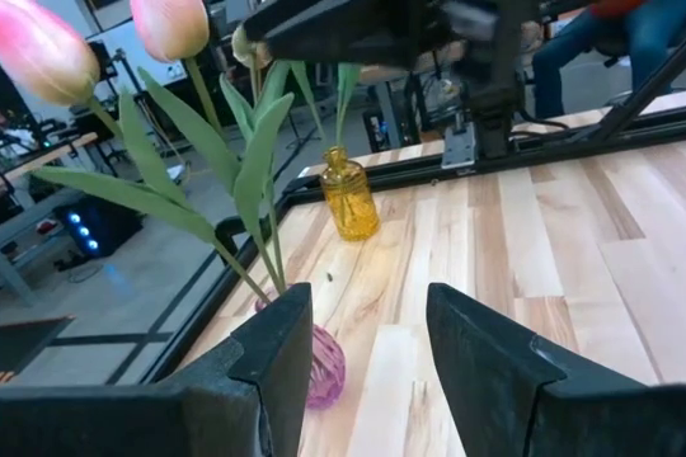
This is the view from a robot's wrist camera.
1. If a portrait-mode effect kept the foreground crisp and blurred the background, which of the pink vase at (325,386) or the tulip at (170,20) would end up blurrier?
the pink vase
2. If the robot pushed the pink vase at (325,386) sideways toward the green leaf at (198,132), would it push to the left or right, as seen by the camera?
left
3. Which way, right or left, is the correct direction to pan the camera to centre the tulip at (170,20)?
left
4. To stretch a string straight from the camera to one object, which needs the longer string, the tulip at (170,20) or the pink vase at (325,386)?
the pink vase
5. Sweeping upward from the bottom border of the picture, would the green leaf at (198,132) be reached before the tulip at (170,20)?
yes
6. Listing them left to right as the camera sees them, which should I name first, the tulip at (170,20) or the pink vase at (325,386)?
the tulip
